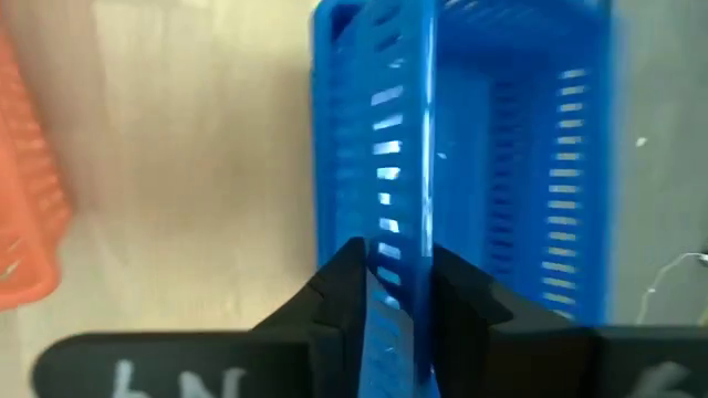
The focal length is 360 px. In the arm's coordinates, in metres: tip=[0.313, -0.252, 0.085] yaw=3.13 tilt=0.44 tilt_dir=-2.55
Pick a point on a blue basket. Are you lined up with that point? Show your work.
Blue basket: at (460, 83)
Going straight down, the gripper lands at: (310, 213)
Error right in the image ≈ 0.075 m
Error up in the image ≈ 0.070 m
Image right, in the arm's axes = (cos(yaw), sin(yaw)) = (cos(3.13), sin(3.13)) = (-1.000, 0.012)
Image up, in the arm's axes = (-sin(yaw), cos(yaw)) = (-0.012, -1.000)
Move = error right × image right + error up × image up = 0.075 × (-1.000, 0.012) + 0.070 × (-0.012, -1.000) = (-0.076, -0.069) m
New position = tip + move = (0.313, -0.252) + (-0.076, -0.069) = (0.237, -0.321) m
Length of the move = √((-0.076)² + (-0.069)²) = 0.103 m
Lined up (within 0.02 m)? 0.103 ≥ 0.02, so no
